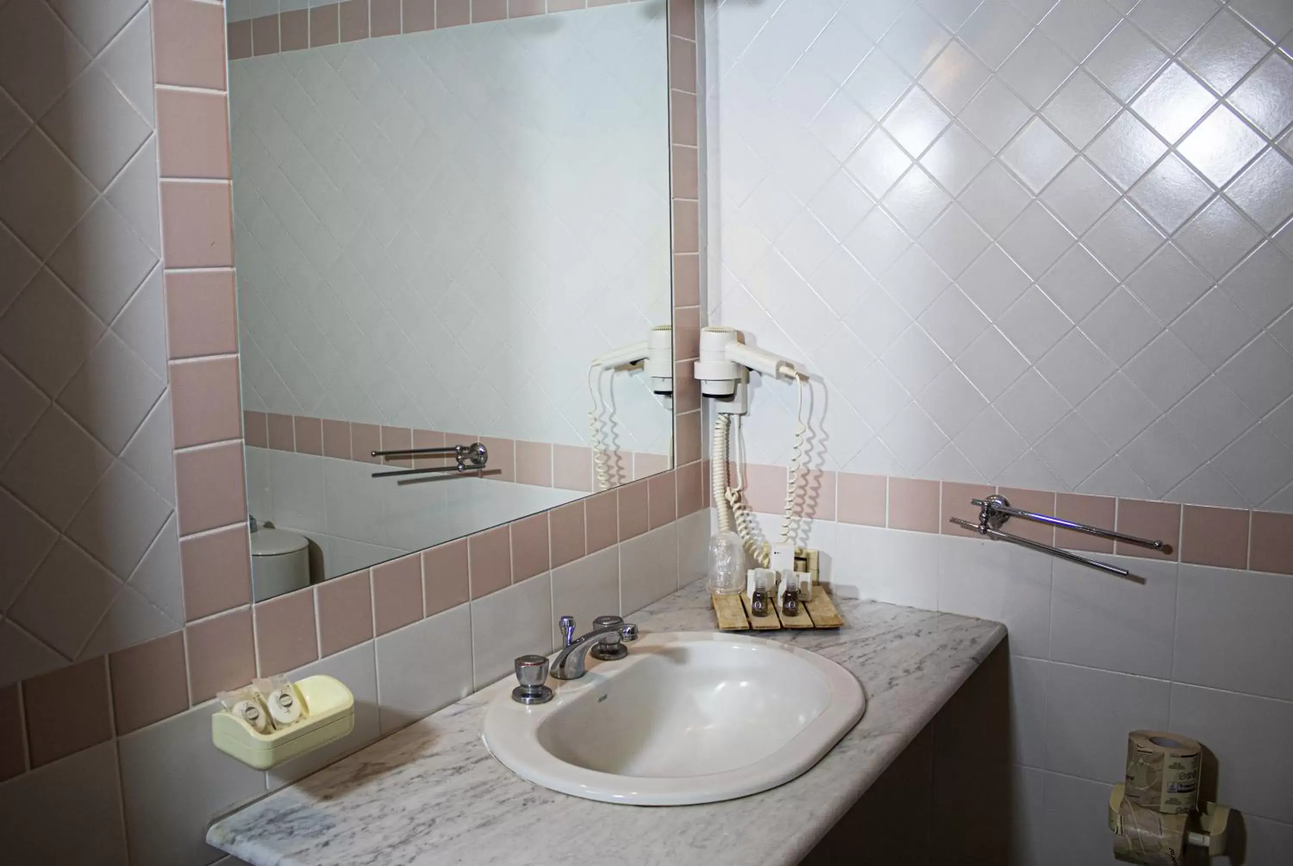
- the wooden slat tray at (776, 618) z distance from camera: 2.5 metres
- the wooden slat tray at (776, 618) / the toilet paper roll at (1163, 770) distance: 0.6 metres
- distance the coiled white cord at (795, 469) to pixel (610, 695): 0.6 metres
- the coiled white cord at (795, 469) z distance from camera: 2.7 metres
